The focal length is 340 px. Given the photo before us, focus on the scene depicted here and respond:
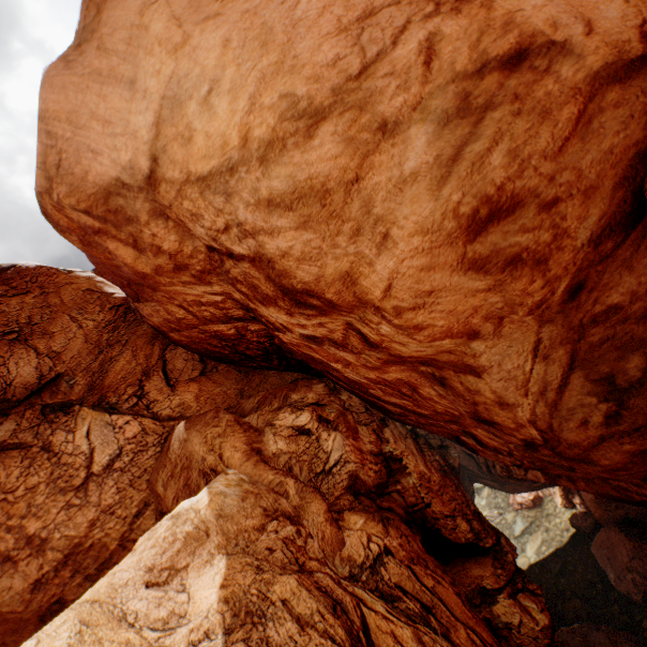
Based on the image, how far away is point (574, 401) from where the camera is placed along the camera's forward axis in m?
8.04

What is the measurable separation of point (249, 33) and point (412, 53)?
333 centimetres

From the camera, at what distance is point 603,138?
633 centimetres

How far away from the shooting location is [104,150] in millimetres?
8723

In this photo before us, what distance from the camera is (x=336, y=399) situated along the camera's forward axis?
590 inches

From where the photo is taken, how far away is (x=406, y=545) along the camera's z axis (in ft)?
33.4

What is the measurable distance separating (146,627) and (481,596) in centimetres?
1021

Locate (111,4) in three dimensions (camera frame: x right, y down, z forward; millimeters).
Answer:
(-5103, -7683, 8171)

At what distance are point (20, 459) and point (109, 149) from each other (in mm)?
11736

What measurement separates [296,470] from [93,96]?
39.7 ft

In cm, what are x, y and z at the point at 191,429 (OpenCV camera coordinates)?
(-492, 392, 1264)

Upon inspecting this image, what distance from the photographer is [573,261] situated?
7.07 meters

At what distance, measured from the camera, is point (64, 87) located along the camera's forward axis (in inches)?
338

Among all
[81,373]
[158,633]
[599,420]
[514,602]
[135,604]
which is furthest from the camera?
[81,373]

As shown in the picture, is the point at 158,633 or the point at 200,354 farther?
the point at 200,354

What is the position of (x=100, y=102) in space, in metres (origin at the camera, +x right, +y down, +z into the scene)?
(-5.53, -5.47, 8.38)

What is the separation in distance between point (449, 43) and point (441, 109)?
111 cm

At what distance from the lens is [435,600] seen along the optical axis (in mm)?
8585

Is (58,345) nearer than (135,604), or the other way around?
(135,604)

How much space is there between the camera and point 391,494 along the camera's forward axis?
12392 mm

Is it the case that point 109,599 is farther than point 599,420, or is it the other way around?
point 599,420

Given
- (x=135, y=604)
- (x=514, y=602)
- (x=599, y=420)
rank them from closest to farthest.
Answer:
(x=135, y=604), (x=599, y=420), (x=514, y=602)

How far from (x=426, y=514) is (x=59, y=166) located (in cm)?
1560
